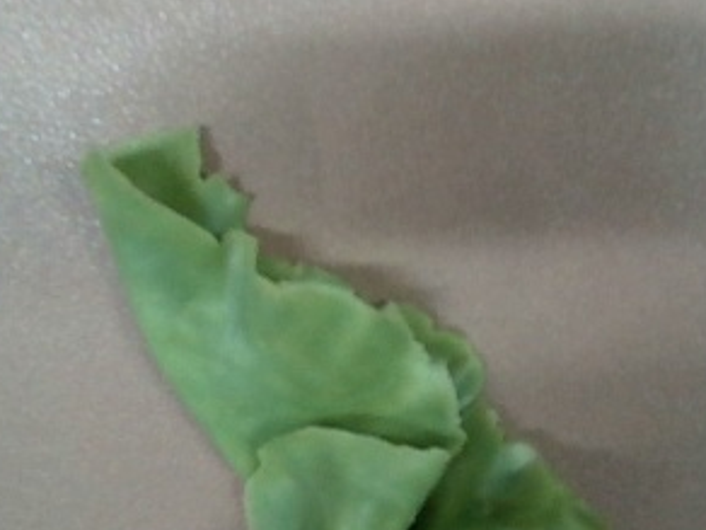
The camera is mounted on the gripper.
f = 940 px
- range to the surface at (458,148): 139 millimetres.
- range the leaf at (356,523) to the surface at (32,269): 62 millimetres.
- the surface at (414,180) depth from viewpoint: 140 millimetres.
